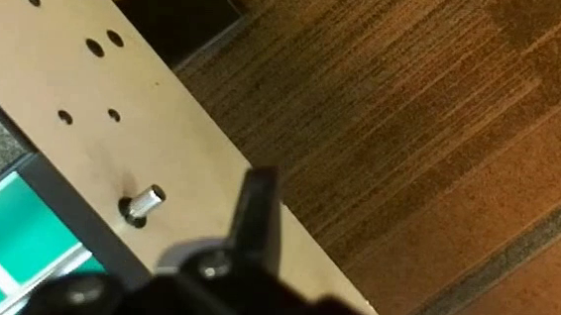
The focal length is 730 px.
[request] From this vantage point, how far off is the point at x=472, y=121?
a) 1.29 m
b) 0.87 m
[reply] a)
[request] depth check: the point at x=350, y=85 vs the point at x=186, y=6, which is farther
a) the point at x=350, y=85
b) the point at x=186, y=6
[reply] a)
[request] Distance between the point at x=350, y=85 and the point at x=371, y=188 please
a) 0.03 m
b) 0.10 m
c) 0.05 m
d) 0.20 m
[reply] d)
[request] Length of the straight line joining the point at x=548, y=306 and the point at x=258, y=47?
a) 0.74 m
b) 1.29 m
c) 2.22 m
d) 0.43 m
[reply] a)
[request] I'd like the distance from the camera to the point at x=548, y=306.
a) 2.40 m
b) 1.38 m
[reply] b)
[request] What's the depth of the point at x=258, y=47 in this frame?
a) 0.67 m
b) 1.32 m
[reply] b)
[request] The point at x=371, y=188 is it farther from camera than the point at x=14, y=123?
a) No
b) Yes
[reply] b)
